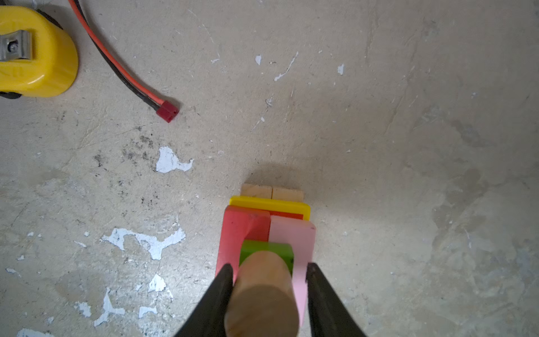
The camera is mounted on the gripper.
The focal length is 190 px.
toward the plain wooden cylinder, the camera-relative depth direction for the green block @ [251, 246]: closer
toward the plain wooden cylinder, the camera-relative depth direction for the red block @ [246, 222]: closer
From the camera's view, the hand is located, with respect to the red block @ [246, 222], on the right.
In image terms, the vertical direction the red block @ [246, 222] must move to reach the plain wooden cylinder is down.
